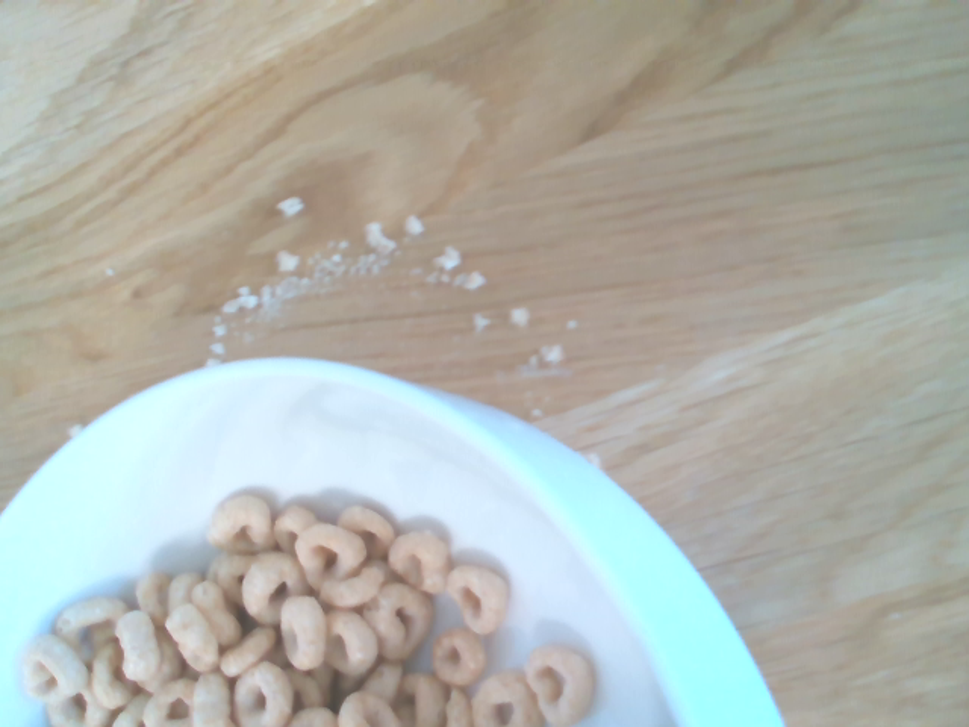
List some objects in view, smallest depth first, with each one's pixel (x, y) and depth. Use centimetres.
cereal ring: [303, 623], 16.6 cm
cereal ring: [352, 648], 16.7 cm
cereal ring: [459, 659], 16.9 cm
cereal ring: [271, 579], 17.0 cm
cereal ring: [400, 615], 17.2 cm

